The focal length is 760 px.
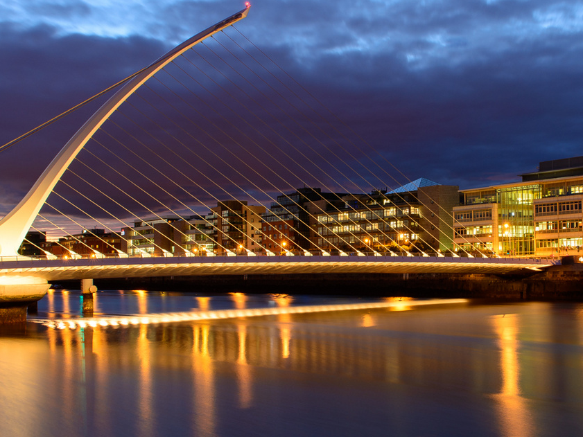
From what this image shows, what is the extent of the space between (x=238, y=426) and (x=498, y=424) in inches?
179

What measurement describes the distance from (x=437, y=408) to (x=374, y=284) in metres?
52.4

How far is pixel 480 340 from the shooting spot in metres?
27.8

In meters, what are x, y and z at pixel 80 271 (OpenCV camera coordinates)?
(-9.01, 2.31, 34.65)

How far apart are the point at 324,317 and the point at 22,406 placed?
2678cm

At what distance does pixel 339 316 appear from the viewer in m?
43.2

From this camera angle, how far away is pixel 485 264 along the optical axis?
45550mm

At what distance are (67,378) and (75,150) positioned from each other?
16547mm

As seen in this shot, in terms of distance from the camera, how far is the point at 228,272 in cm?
3682

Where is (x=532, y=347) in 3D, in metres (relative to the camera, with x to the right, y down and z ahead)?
(8.13, 4.36, 24.90)

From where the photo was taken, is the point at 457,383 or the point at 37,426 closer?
the point at 37,426

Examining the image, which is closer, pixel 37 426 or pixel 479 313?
pixel 37 426

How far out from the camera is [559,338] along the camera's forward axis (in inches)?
1071

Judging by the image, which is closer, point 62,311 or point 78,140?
point 78,140

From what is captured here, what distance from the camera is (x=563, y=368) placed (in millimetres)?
19659

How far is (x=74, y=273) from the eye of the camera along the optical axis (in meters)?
35.8

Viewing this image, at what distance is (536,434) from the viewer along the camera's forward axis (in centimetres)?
1207

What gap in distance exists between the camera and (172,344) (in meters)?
28.8

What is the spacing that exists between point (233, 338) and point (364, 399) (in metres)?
15.1

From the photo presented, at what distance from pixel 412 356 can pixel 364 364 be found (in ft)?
7.81

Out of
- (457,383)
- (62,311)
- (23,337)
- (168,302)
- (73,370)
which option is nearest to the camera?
(457,383)

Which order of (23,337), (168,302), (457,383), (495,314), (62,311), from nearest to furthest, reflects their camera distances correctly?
(457,383) → (23,337) → (495,314) → (62,311) → (168,302)

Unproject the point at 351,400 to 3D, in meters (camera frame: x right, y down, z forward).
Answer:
(1.29, 3.81, 15.93)
